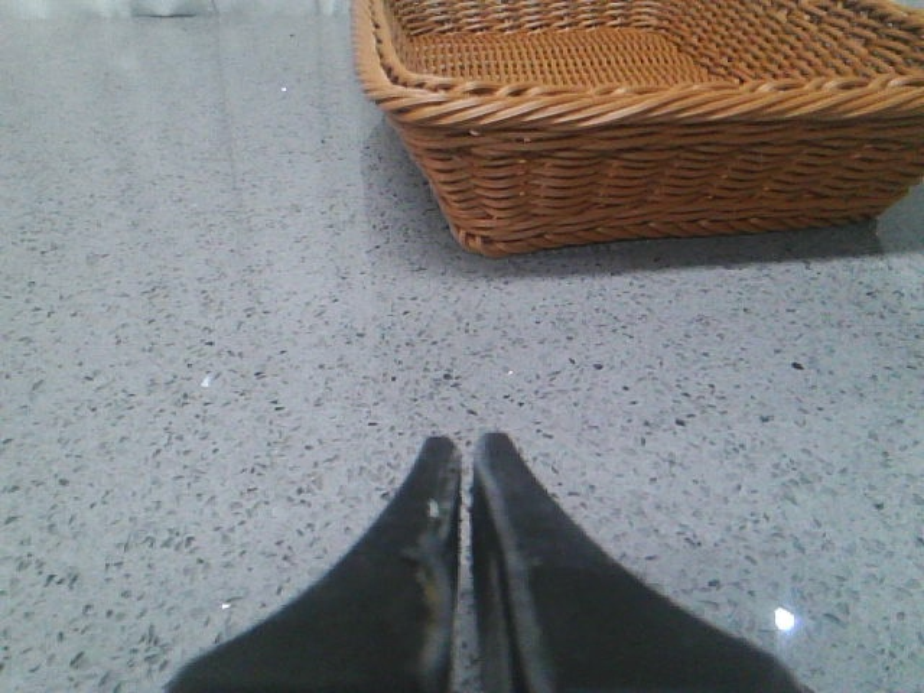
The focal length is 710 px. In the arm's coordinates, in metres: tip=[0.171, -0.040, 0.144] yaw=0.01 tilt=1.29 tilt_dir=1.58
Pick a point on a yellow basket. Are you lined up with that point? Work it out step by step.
Yellow basket: pixel (559, 121)
Where the gripper would land if lowered straight down: (450, 651)
Gap right in the picture ≈ 0.027 m
Gap up in the picture ≈ 0.124 m
Picture right, in the arm's axes = (cos(yaw), sin(yaw)) = (cos(0.01), sin(0.01)) = (1.000, 0.010)
Picture up, in the arm's axes = (-sin(yaw), cos(yaw)) = (-0.010, 1.000)
Move = gap right * picture right + gap up * picture up = 0.027 * (1.000, 0.010) + 0.124 * (-0.010, 1.000) = (0.026, 0.124) m
Target = tip + move = (0.171, -0.040) + (0.026, 0.124) = (0.197, 0.084) m
Length of the move = sqrt(0.026^2 + 0.124^2) = 0.127 m
Lined up (within 0.02 m)? 0.127 >= 0.02, so no
